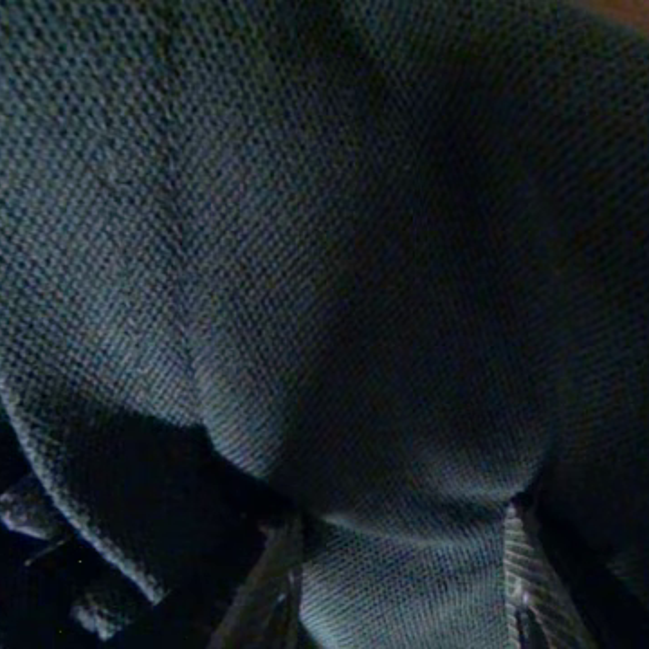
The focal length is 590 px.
Straight-line distance, gripper fingertips to the black fabric near (347,260)? Answer: 4.9 centimeters
